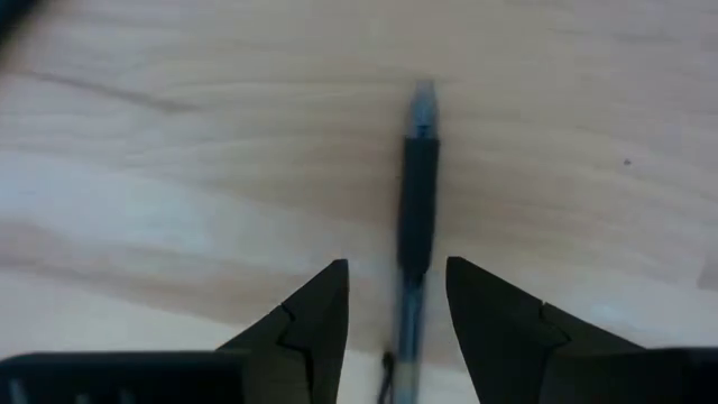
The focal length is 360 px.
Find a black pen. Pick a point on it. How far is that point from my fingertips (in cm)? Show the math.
Where the fingertips would meet: pixel (395, 269), depth ≈ 11.0 cm
Black pen: pixel (416, 213), depth ≈ 11.5 cm
Forward = object depth - fingertip depth = 11.5 - 11.0 = 0.5 cm
Right of the fingertips ≈ 0.7 cm
Down from the fingertips ≈ -1.7 cm
Straight-line distance = √(forward² + right² + down²) = √(0.5² + 0.7² + (-1.7)²) = 1.9 cm
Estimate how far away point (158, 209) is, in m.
0.122
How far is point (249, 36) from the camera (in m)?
0.110
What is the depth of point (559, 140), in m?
0.110
